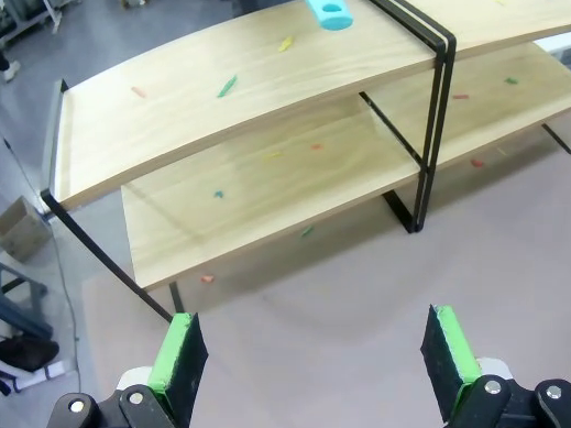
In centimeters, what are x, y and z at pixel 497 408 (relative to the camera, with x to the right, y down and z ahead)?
(5.4, 5.0, 8.3)

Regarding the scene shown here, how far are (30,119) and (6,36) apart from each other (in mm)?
2056

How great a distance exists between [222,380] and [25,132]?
2.761 metres

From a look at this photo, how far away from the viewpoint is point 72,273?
169.7 cm

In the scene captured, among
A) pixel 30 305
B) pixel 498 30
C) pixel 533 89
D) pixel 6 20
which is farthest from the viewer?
pixel 6 20

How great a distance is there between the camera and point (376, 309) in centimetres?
57.1

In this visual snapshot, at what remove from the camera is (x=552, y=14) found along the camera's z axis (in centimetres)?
38.7

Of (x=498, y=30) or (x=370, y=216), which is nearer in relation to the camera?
(x=498, y=30)

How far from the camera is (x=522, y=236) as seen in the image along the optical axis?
1.938 ft

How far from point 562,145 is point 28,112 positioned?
3.299m

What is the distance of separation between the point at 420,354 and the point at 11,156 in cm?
285.3

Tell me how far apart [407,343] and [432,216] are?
0.737 feet

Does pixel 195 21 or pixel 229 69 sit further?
pixel 195 21

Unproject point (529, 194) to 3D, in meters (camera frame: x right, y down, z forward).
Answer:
(0.441, -0.036, 0.629)

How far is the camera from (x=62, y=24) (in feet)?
11.411

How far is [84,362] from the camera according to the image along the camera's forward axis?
144.0 cm

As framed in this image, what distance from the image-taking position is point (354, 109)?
0.586 metres

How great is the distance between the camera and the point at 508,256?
0.575 metres

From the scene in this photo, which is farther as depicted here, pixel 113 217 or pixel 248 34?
pixel 113 217

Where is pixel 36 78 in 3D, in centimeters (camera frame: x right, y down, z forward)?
(-220.4, -118.0, 290.4)

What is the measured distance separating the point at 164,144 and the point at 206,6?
3.098 metres

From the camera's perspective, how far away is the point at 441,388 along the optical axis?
0.113 metres

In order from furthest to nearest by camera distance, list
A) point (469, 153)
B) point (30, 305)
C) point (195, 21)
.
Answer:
point (195, 21)
point (30, 305)
point (469, 153)
